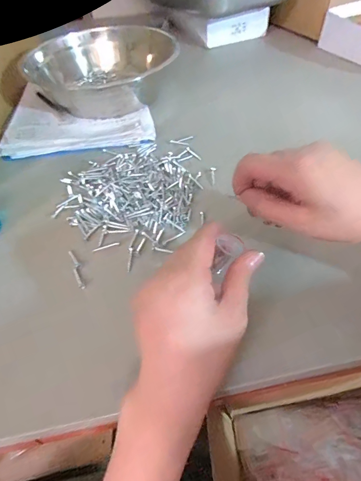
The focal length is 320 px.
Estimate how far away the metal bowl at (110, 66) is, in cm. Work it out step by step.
Edge pixels: (20, 69), (179, 49)
True size ~ 28.0 cm
Size in pixels = sqrt((179 - 20)**2 + (69 - 49)**2) = 160 px
Distance from the camera = focal length * true size / size in pixels = 320 * 28.0 / 160 = 56.0 cm
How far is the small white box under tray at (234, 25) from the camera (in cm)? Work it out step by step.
Edge pixels: (205, 35), (268, 20)
True size ~ 14.4 cm
Size in pixels = sqrt((268 - 205)**2 + (35 - 20)**2) = 65 px
Distance from the camera = focal length * true size / size in pixels = 320 * 14.4 / 65 = 70.9 cm
